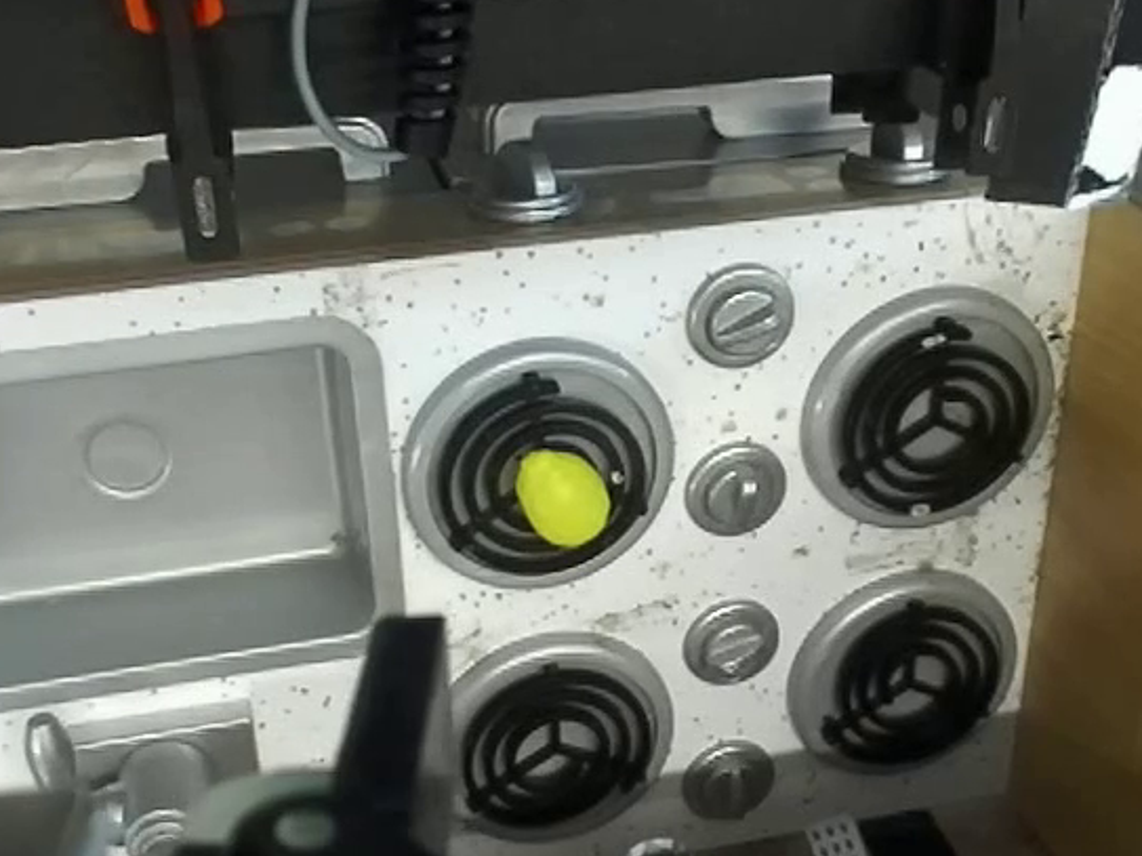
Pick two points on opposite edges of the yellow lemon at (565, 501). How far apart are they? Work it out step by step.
Real size ~ 4.8 cm
Opposite edges: (541, 451), (586, 542)
Size in pixels = sqrt((586 - 541)**2 + (542 - 451)**2) = 102 px
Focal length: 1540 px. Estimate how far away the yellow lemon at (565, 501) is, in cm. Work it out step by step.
Depth = focal length * real size / size in pixels = 1540 * 4.8 / 102 = 72.5 cm
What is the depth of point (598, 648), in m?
0.812
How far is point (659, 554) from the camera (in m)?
0.795
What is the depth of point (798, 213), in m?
0.722
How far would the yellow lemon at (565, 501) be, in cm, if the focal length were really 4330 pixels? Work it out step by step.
Depth = focal length * real size / size in pixels = 4330 * 4.8 / 102 = 203.8 cm
